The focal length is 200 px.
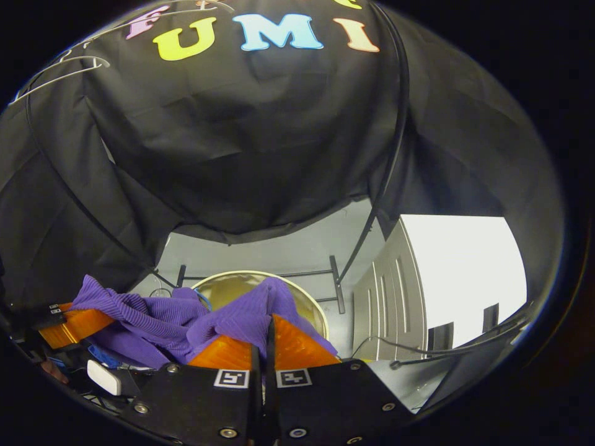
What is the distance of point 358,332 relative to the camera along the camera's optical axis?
1.972ft

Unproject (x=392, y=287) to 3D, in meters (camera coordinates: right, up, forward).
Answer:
(0.250, -0.179, 0.443)

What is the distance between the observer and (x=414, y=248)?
0.372 metres

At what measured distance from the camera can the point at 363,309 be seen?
0.614 meters

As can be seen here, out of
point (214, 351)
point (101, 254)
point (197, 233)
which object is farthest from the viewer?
point (197, 233)

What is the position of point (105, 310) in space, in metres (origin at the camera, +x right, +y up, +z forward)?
(-0.207, -0.112, 0.119)

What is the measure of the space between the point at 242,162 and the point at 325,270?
25.96 inches

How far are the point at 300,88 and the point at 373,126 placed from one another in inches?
15.28

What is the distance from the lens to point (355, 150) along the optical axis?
869mm

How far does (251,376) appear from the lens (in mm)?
63

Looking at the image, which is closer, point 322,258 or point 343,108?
point 343,108

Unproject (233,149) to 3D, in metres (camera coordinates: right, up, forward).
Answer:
(-0.264, 0.363, 0.770)

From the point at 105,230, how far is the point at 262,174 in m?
0.701

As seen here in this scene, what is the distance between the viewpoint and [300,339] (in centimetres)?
10.3

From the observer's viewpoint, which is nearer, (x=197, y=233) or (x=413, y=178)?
(x=413, y=178)

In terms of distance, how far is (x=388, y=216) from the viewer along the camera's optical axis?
3.292ft

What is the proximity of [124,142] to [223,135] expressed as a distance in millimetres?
554

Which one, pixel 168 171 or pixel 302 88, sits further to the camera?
pixel 168 171

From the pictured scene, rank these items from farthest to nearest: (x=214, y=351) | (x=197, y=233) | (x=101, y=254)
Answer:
1. (x=197, y=233)
2. (x=101, y=254)
3. (x=214, y=351)

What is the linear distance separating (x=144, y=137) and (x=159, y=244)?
701 mm

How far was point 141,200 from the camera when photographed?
845 millimetres

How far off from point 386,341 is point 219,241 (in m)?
0.964

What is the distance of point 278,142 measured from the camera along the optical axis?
777 millimetres
